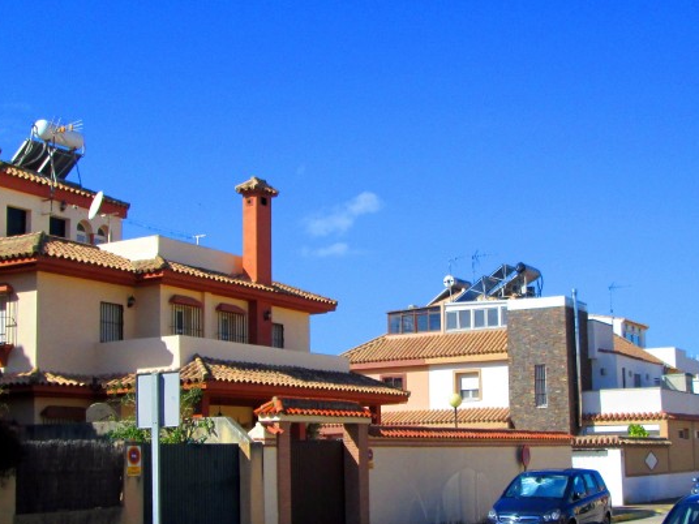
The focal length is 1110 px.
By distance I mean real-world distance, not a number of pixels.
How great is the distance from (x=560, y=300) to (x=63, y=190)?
20.8 metres

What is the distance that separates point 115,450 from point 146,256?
16.4 m

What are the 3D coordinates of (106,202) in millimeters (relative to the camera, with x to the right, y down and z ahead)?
(-9761, -2353, 44787)

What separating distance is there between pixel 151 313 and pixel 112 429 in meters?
11.4

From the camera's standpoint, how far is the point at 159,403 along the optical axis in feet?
41.1

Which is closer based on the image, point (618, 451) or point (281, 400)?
point (281, 400)

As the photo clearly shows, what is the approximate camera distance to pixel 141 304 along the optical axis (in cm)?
3209

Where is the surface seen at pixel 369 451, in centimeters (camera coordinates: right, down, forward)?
(43, 405, 2339)

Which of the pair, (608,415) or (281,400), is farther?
(608,415)

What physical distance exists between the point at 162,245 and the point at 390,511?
1265cm

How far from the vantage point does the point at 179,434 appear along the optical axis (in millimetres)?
20109

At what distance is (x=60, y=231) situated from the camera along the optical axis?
135 ft

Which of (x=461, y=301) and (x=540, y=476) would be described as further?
(x=461, y=301)

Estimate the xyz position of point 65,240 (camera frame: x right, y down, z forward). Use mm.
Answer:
(-8441, -621, 33140)

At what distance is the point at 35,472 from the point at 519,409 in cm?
3372

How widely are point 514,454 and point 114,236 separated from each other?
19.5m

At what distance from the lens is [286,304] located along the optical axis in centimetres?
3656

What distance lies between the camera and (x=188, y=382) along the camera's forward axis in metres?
27.5

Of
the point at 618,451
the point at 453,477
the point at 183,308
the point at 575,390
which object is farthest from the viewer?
the point at 575,390

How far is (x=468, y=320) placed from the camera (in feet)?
178

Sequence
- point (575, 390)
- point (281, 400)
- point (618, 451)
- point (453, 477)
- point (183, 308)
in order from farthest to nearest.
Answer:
1. point (575, 390)
2. point (618, 451)
3. point (183, 308)
4. point (453, 477)
5. point (281, 400)

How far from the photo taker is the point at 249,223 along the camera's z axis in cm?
3693

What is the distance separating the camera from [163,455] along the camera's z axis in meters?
18.1
